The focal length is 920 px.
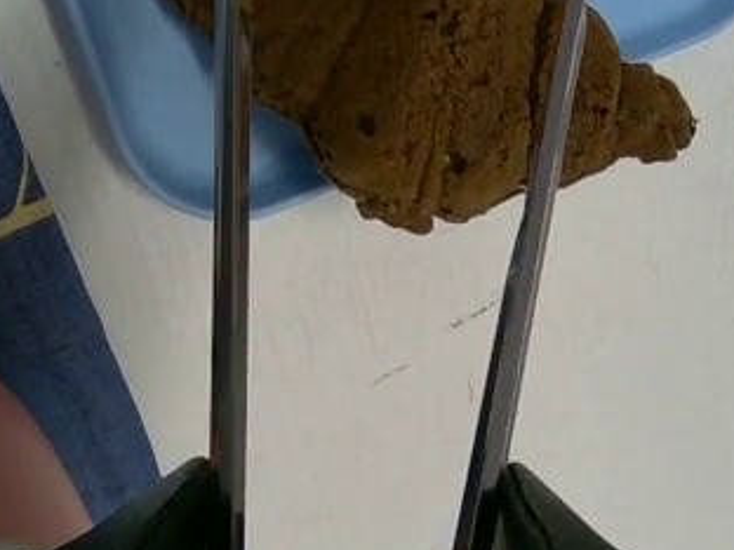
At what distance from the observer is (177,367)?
270 millimetres

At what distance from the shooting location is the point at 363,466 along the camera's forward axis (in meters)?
0.325

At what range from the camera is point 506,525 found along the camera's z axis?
11.8 cm

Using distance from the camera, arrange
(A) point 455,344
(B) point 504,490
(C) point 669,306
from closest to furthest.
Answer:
(B) point 504,490
(A) point 455,344
(C) point 669,306

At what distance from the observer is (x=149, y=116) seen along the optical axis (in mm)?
229

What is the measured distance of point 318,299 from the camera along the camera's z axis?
0.935ft

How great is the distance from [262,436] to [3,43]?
0.466 ft

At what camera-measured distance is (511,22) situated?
8.34 inches

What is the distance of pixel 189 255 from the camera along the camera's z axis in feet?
0.843

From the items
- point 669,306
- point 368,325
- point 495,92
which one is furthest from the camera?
point 669,306

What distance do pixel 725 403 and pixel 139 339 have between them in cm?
29.0

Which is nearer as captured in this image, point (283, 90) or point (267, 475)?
point (283, 90)

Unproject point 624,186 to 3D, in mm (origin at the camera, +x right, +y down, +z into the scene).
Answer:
(91, -31, 328)

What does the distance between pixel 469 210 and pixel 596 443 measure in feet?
0.676

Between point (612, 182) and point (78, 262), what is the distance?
184mm

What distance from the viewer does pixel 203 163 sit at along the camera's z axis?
243mm

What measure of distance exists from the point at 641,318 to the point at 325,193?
0.160 meters

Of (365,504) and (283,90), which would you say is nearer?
(283,90)

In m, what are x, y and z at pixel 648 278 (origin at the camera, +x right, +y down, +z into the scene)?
(0.110, 0.002, 0.357)

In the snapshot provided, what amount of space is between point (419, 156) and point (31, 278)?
3.98 inches

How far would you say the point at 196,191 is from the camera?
0.242m

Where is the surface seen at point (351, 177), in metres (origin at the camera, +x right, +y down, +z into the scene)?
(-0.003, -0.022, 0.215)

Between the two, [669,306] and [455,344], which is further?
[669,306]
